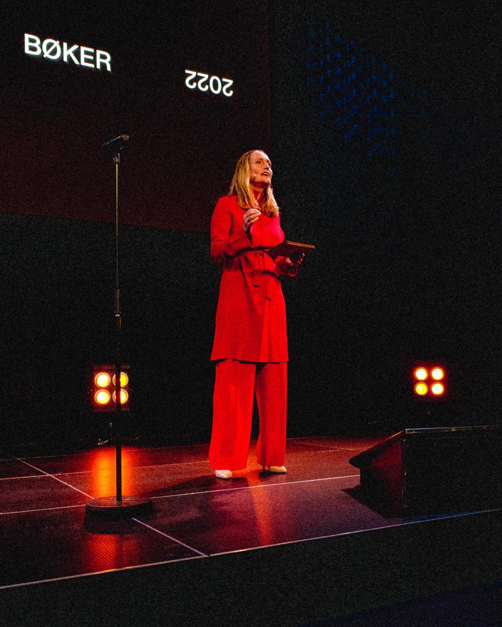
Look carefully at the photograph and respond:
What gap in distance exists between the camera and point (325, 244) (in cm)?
448

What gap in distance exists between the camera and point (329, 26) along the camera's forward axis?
455cm

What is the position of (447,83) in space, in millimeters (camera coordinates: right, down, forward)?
(1614, -1898, 4871)

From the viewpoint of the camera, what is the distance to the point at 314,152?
4.47m

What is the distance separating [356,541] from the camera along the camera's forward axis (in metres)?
1.57

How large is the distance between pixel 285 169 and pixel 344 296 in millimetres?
1047

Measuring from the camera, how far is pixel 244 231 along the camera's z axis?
2.40 metres

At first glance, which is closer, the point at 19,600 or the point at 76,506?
the point at 19,600

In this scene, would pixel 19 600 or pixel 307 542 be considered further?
pixel 307 542

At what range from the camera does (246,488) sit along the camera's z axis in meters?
2.27

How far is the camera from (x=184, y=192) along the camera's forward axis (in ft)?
12.4

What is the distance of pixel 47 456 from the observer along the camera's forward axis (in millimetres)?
3393

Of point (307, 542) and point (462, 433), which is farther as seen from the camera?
point (462, 433)

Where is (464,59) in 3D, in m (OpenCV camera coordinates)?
(1.75, -2.09, 4.87)

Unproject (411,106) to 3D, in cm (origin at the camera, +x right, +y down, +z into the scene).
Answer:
(129, -167, 477)

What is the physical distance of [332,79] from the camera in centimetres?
455

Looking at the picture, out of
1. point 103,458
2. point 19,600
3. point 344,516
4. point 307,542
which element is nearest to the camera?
point 19,600

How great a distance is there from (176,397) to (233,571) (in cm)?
263

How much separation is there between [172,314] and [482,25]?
3.46 meters

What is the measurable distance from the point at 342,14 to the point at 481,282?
234 cm

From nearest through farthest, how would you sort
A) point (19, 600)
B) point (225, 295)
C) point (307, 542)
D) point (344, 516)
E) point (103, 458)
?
point (19, 600), point (307, 542), point (344, 516), point (225, 295), point (103, 458)

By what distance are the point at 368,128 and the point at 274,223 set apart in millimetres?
2358

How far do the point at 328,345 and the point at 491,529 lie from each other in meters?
2.69
